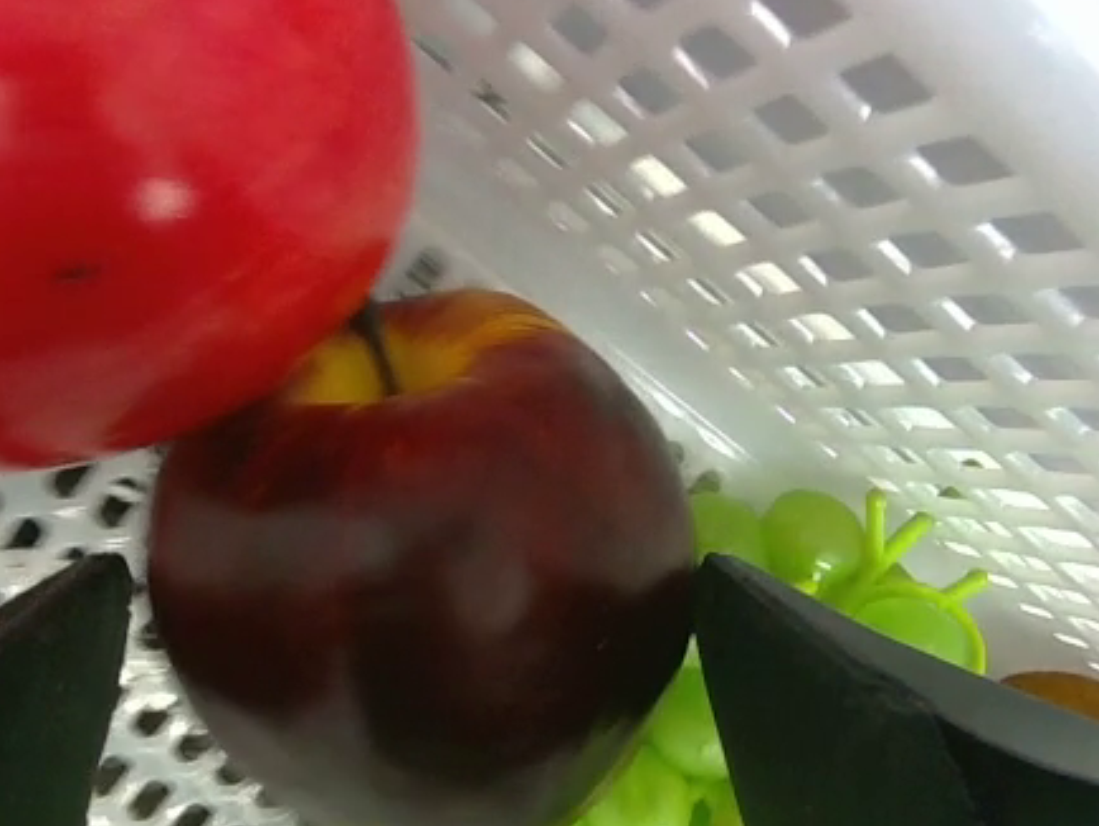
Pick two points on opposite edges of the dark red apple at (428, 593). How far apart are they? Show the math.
True size: about 7.0 cm
Opposite edges: (216, 739), (662, 435)
Size in the image = sqrt((662 - 216)^2 + (739 - 435)^2) = 540 px
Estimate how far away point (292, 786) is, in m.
0.126
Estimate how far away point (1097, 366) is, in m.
0.101
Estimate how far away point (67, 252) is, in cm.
8.3
